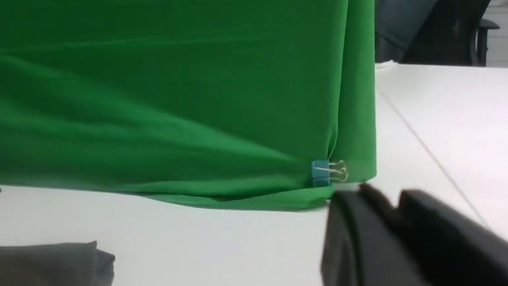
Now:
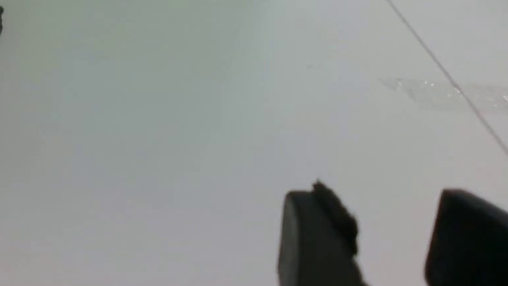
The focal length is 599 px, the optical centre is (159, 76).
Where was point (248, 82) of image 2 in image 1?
out of view
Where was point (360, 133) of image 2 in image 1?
out of view
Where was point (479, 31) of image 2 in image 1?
out of view
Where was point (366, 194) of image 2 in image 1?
out of view
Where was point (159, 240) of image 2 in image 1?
out of view
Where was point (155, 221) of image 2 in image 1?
out of view
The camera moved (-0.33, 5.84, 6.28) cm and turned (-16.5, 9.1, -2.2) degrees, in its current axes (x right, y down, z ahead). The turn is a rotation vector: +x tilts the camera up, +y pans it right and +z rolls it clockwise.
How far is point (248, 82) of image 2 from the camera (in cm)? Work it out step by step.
In image 1: out of view, so can't triangulate
Depth ≈ 48.1 cm
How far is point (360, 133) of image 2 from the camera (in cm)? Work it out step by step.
In image 1: out of view, so can't triangulate
Depth ≈ 43.4 cm
